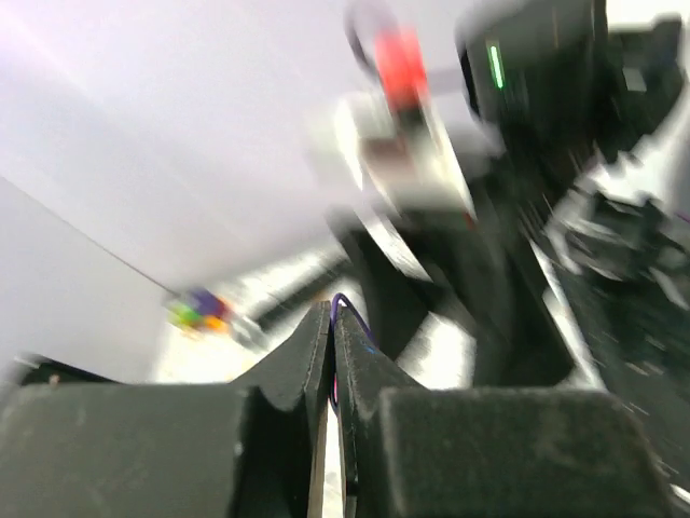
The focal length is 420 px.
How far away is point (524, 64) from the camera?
19.4 centimetres

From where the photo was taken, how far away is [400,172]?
7.65 inches

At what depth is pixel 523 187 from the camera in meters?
0.22

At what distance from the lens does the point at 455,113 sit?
627 millimetres

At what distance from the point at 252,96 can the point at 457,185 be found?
0.47 metres

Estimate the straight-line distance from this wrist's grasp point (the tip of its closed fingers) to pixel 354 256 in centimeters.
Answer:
10.9

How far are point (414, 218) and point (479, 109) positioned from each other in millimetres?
74

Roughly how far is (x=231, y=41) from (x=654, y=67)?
1.521 ft

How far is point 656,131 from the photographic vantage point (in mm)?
245

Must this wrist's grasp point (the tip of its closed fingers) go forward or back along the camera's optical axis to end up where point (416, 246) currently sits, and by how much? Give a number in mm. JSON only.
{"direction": "forward", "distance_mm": 87}

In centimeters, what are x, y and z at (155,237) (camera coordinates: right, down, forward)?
(-34.3, -4.7, 80.1)

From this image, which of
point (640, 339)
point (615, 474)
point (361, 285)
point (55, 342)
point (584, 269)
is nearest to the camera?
point (615, 474)

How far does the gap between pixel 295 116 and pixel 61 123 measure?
34.1 cm

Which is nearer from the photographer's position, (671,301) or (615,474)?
(615,474)

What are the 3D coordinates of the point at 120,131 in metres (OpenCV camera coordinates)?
(-0.322, -0.196, 0.623)

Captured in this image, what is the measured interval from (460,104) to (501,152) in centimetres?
42.8

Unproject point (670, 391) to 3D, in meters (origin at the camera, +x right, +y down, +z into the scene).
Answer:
(0.335, 0.129, 0.419)

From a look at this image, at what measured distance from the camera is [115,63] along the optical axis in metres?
0.55

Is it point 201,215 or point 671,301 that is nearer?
point 671,301

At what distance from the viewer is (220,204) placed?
74.3 centimetres

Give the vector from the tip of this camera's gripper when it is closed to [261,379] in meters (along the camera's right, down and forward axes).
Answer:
(-0.013, 0.004, -0.068)

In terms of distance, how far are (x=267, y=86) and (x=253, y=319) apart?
1.172 ft

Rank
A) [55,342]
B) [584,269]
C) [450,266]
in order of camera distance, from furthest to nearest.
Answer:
1. [55,342]
2. [584,269]
3. [450,266]

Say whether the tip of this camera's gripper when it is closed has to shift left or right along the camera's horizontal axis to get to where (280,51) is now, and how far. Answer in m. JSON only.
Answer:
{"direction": "left", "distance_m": 0.071}

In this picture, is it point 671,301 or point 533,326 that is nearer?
point 533,326

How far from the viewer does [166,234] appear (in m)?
0.79

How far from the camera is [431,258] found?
23.2 cm
